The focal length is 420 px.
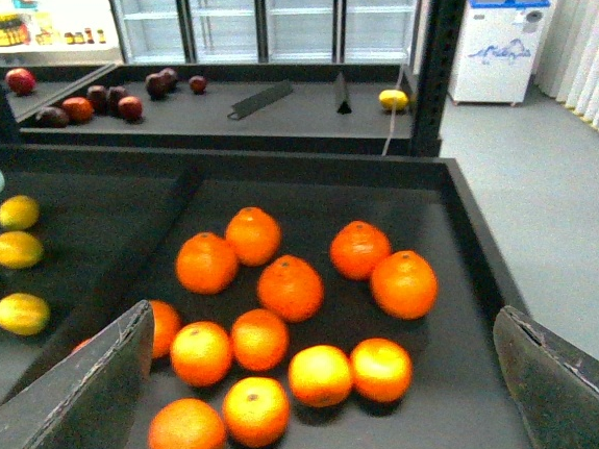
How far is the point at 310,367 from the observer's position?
487mm

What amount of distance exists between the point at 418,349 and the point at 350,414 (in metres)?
0.14

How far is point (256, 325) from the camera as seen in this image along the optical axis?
0.54 meters

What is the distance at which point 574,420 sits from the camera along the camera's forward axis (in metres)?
0.08

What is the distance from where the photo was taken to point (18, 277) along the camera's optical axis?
0.72m

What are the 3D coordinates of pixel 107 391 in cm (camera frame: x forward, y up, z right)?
(7.7, -3.2, -3.6)

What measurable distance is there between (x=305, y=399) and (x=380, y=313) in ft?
0.69

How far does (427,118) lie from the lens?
0.94 meters

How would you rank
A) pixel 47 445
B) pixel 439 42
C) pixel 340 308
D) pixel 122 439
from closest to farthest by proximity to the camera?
pixel 47 445
pixel 122 439
pixel 340 308
pixel 439 42

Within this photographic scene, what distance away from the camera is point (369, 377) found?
491 mm

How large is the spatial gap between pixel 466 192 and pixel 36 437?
87.8cm

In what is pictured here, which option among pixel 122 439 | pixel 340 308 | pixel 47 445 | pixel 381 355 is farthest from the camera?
pixel 340 308

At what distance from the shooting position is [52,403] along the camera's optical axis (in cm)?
6.5

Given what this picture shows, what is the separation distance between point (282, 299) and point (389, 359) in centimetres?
16.7

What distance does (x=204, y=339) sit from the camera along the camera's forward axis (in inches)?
20.36

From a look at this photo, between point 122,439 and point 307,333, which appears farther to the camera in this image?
point 307,333

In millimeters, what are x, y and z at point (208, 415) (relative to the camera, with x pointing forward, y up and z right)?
(447, -208, -99)

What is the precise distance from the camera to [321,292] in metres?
0.62

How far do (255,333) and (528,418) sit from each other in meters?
0.47

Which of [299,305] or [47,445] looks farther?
[299,305]

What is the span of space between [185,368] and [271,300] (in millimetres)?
150

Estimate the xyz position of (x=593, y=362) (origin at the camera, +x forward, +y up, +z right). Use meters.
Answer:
(0.078, -0.026, 0.055)

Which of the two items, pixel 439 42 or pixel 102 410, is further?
pixel 439 42
